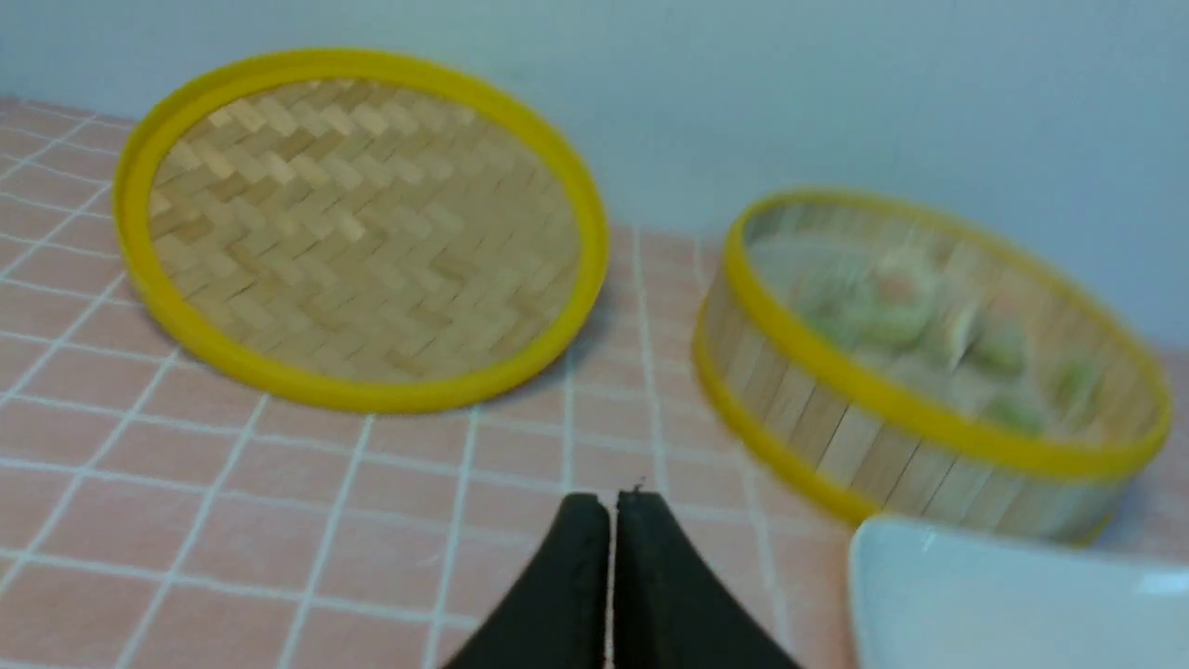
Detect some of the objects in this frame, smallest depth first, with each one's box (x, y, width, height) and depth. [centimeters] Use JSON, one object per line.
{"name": "white plastic tray", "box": [849, 518, 340, 151], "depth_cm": 38.5}
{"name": "bamboo steamer basket", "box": [693, 190, 479, 352], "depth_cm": 40.8}
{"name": "woven bamboo lid", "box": [114, 51, 493, 360], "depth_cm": 48.5}
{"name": "green dumpling", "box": [982, 391, 65, 46], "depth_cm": 49.8}
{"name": "green dumpling", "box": [841, 282, 95, 66], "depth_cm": 50.9}
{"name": "green dumpling", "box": [1052, 354, 52, 72], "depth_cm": 51.5}
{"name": "green dumpling", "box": [967, 320, 62, 58], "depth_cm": 52.7}

